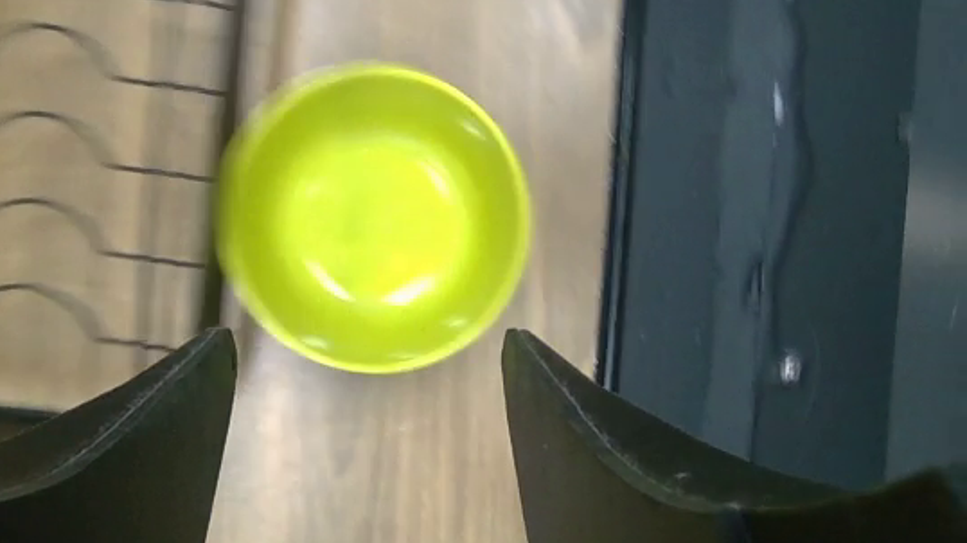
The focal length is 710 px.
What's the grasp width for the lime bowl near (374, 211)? Around 0.115 meters, I'd say.
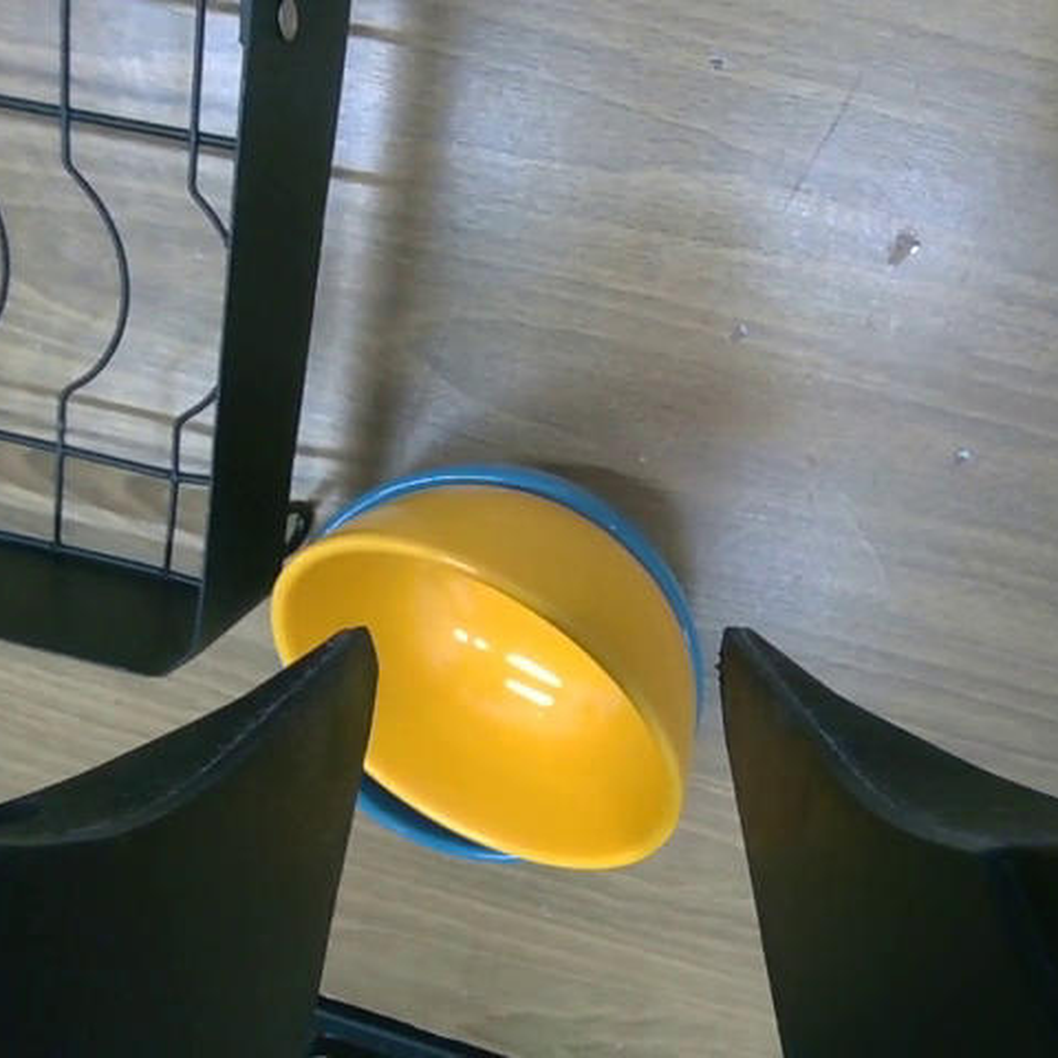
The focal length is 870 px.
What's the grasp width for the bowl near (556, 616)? Around 0.107 meters, I'd say.
